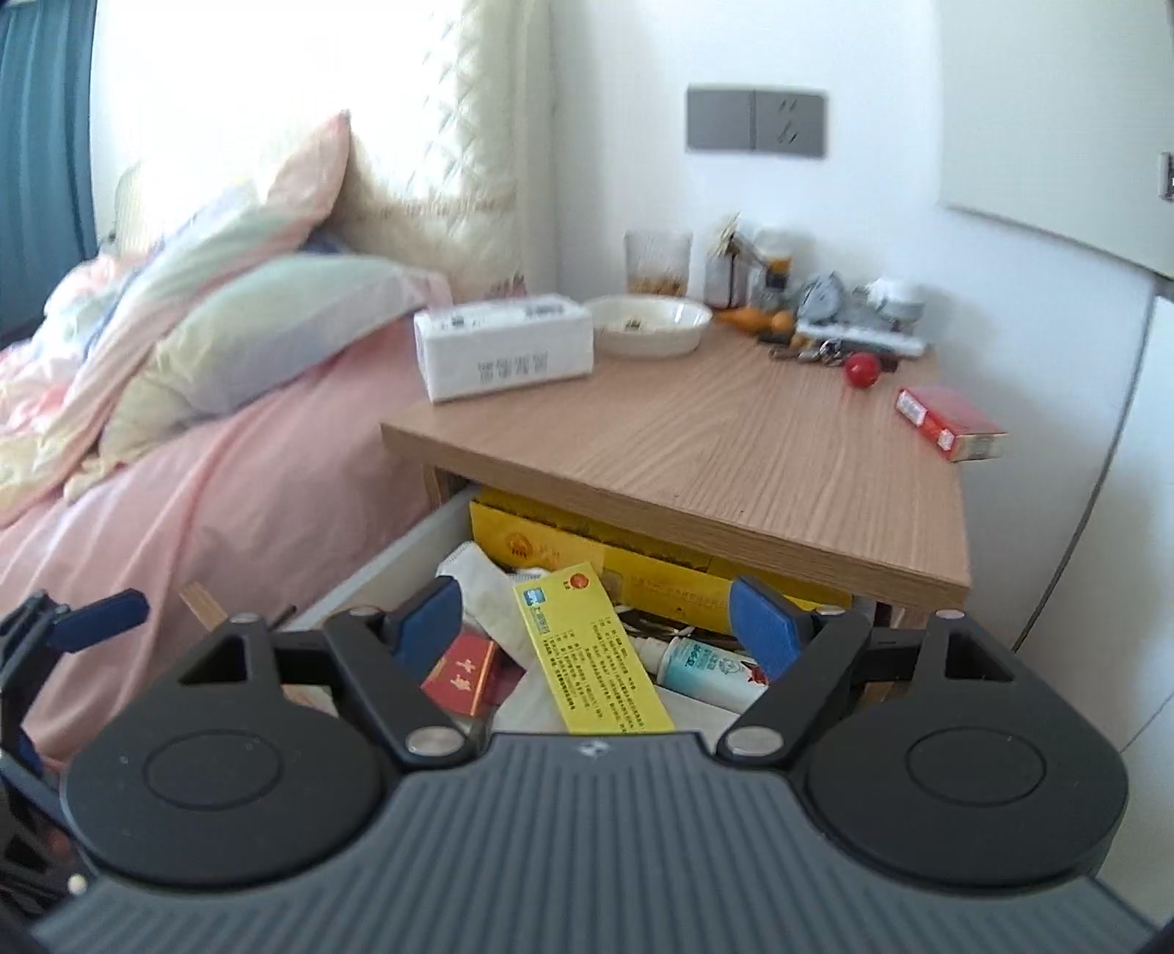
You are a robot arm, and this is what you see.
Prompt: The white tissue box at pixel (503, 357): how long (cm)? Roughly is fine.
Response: Roughly 14cm

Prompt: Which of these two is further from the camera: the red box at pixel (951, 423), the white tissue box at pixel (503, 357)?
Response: The white tissue box

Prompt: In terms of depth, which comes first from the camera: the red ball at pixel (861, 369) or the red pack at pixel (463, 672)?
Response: The red pack

